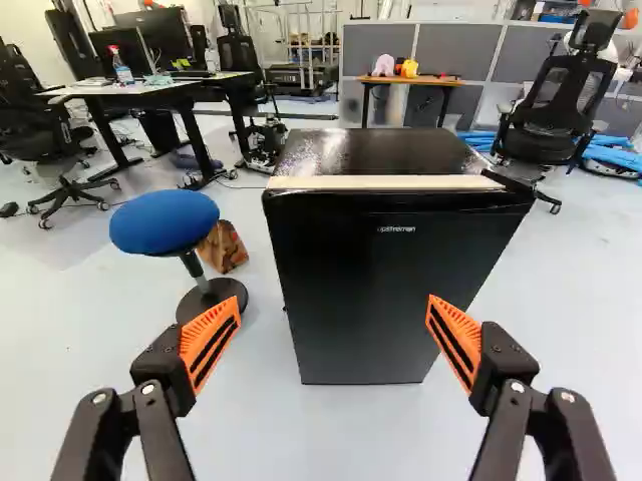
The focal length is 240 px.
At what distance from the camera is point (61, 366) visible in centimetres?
95.9

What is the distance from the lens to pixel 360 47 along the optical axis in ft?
8.541

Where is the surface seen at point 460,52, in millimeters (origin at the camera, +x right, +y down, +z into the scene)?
(1332, -2018, 2405)

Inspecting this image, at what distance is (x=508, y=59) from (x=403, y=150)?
298.1 cm

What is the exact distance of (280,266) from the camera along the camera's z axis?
0.493 metres

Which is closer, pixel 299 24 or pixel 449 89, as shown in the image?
pixel 449 89

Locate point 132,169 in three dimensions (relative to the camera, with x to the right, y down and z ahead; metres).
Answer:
(-2.115, -0.858, 2.539)

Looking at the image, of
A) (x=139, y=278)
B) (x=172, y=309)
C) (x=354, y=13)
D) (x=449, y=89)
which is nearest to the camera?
(x=172, y=309)

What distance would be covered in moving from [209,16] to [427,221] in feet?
24.610

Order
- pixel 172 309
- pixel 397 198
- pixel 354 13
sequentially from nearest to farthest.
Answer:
pixel 397 198, pixel 172 309, pixel 354 13

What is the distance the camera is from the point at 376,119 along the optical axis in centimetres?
310.5

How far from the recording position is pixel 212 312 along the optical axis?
15.2 centimetres

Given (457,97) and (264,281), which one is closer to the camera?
(264,281)

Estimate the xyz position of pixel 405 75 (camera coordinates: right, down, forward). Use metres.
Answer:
(0.747, -1.734, 2.365)

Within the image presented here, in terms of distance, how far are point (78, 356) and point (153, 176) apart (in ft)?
6.423

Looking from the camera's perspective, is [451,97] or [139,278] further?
[451,97]

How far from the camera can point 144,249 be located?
0.661 metres

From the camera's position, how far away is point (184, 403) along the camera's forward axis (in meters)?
0.118

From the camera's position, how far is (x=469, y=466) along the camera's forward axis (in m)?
0.723

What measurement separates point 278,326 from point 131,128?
14.581 feet

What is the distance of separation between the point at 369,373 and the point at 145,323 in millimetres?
1041

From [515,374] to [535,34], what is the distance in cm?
350.1

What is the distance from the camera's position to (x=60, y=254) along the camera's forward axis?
4.918 feet
